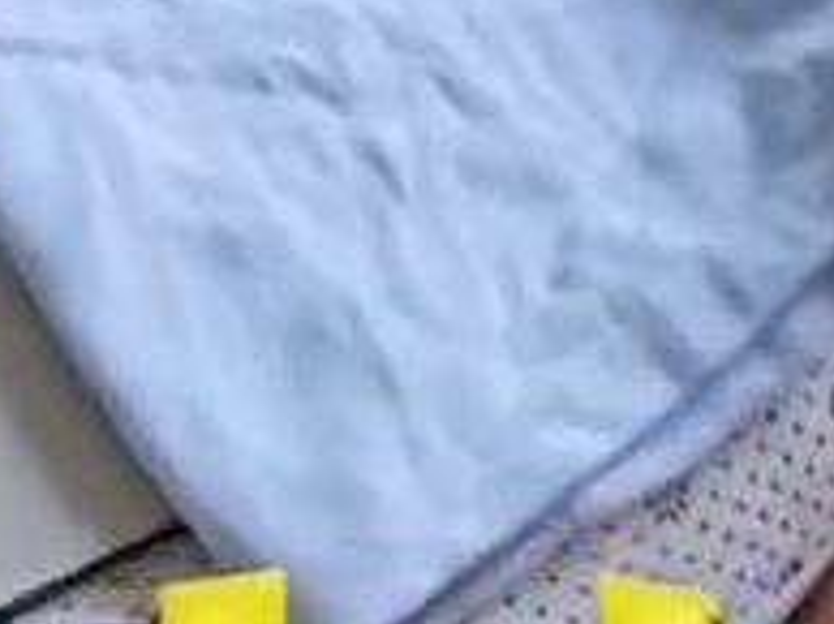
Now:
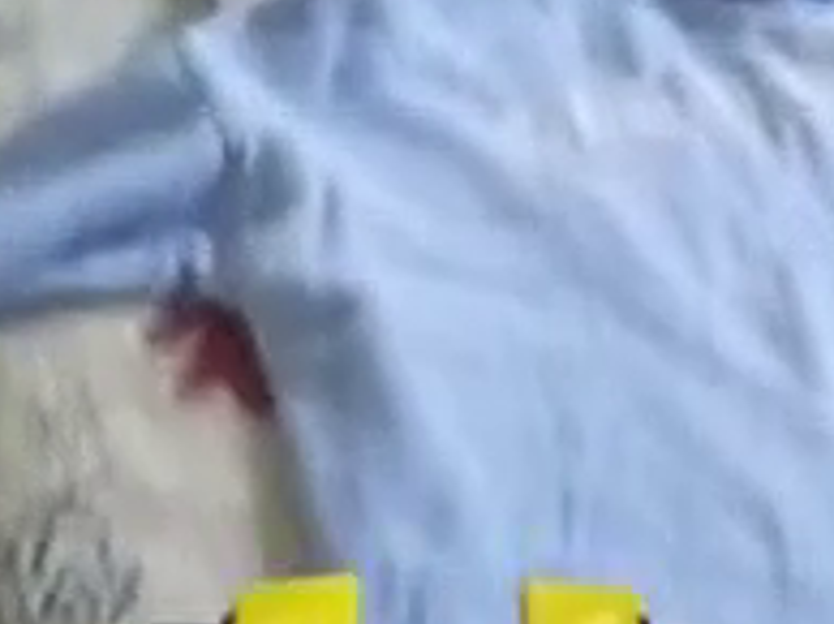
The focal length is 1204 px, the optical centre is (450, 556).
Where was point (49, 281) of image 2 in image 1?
out of view
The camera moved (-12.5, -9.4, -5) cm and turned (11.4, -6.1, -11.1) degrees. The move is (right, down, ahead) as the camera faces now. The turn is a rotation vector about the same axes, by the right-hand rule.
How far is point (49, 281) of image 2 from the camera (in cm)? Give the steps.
Same point in image 1: out of view, so can't triangulate
Estimated depth ≈ 44.5 cm
